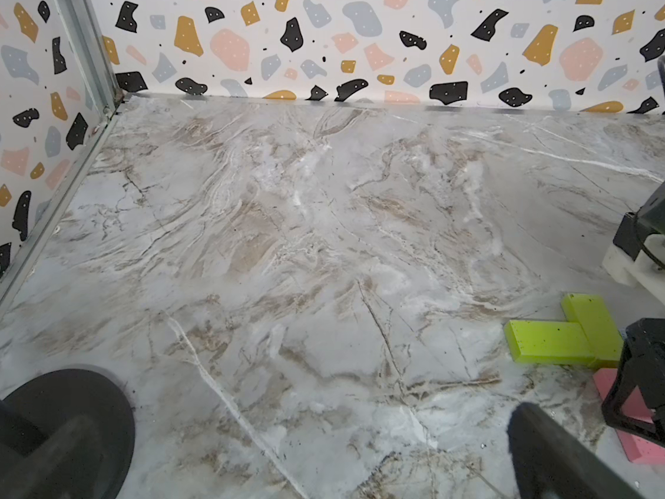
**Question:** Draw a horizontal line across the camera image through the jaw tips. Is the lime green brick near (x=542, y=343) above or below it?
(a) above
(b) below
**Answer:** a

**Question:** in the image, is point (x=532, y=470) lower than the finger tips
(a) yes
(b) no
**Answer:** a

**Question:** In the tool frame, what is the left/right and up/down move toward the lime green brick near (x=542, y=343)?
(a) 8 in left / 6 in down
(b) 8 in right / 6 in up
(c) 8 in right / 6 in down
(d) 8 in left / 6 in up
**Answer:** c

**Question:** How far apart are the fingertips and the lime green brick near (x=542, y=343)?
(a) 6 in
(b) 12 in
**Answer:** b

